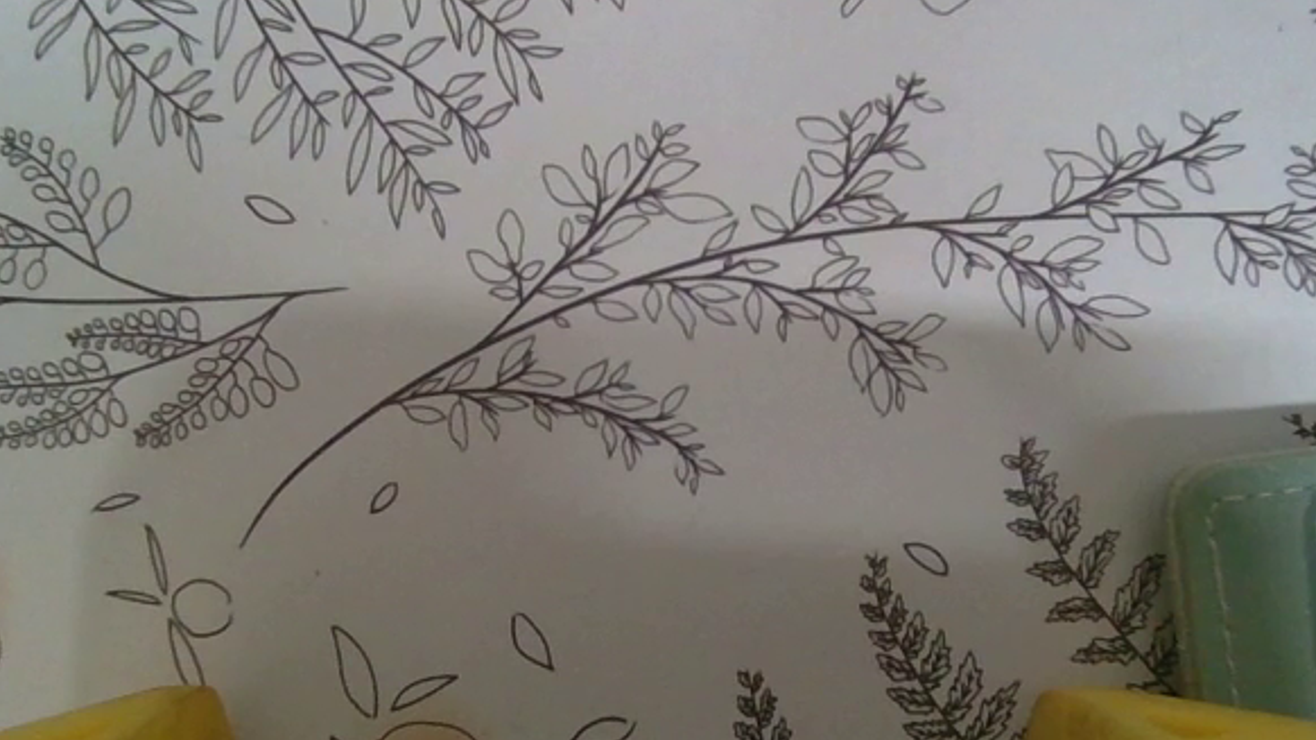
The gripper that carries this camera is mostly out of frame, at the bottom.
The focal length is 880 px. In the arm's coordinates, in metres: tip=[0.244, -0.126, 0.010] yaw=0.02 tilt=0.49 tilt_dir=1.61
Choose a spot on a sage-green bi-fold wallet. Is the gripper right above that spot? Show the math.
Sage-green bi-fold wallet: pixel (1267, 530)
Going straight down, the gripper lands at: (666, 720)
Gap right in the image ~ 0.057 m
Gap up in the image ~ 0.020 m
Image right, in the arm's axes = (cos(yaw), sin(yaw)) = (cos(0.02), sin(0.02)) = (1.000, 0.020)
Image up, in the arm's axes = (-sin(yaw), cos(yaw)) = (-0.020, 1.000)
Move = gap right * image right + gap up * image up = 0.057 * (1.000, 0.020) + 0.020 * (-0.020, 1.000) = (0.057, 0.021) m
Goal = tip + move = (0.244, -0.126) + (0.057, 0.021) = (0.301, -0.105) m
Length of the move = sqrt(0.057**2 + 0.021**2) = 0.061 m
Lined up (within 0.02 m)? 0.061 >= 0.02, so no
